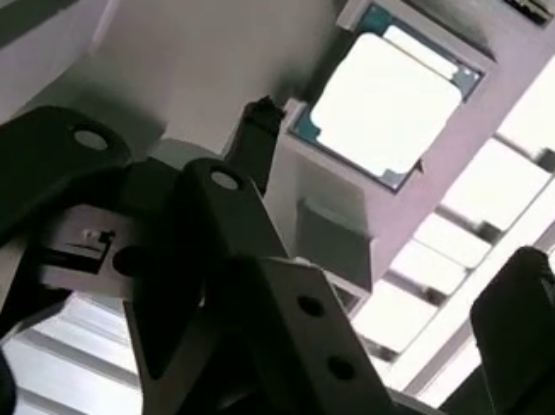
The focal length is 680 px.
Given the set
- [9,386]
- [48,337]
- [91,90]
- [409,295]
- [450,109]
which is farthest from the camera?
[48,337]

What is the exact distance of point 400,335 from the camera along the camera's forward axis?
0.31 m

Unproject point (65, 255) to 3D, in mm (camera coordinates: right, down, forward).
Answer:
(-33, 8, 107)

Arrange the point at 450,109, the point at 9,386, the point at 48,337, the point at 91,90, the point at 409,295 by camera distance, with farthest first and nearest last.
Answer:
the point at 48,337
the point at 409,295
the point at 91,90
the point at 450,109
the point at 9,386

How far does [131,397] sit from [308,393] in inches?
11.41

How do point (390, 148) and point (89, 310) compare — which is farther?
point (89, 310)

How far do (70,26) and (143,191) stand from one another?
113 mm

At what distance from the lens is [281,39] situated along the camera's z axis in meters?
0.24

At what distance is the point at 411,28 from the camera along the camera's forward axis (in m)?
0.23

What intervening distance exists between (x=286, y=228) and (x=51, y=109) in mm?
173

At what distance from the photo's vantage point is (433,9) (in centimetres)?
23.3

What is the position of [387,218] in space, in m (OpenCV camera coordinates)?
(0.045, 0.005, 0.274)

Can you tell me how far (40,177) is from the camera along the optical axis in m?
0.10

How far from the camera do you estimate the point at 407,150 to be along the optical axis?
0.802 feet

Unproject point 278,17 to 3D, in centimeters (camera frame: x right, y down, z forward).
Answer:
(0.1, -6.6, 23.9)

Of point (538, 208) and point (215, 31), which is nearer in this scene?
point (215, 31)

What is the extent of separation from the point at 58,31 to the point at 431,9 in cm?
12.1

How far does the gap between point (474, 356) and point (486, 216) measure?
2.99 inches

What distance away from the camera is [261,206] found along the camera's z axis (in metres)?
0.11

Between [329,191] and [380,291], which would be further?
[380,291]

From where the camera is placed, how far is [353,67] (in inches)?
9.11

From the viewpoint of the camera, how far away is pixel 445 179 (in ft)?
0.86

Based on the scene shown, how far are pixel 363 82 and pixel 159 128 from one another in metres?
0.08
